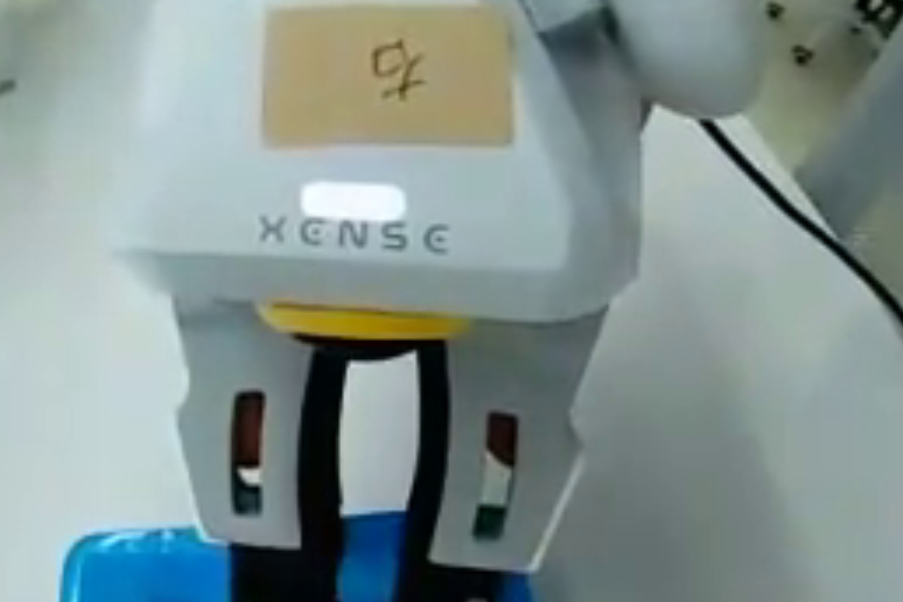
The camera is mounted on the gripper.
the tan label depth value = 74mm
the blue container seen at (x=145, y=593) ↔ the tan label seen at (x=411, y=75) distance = 180mm
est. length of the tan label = 26mm
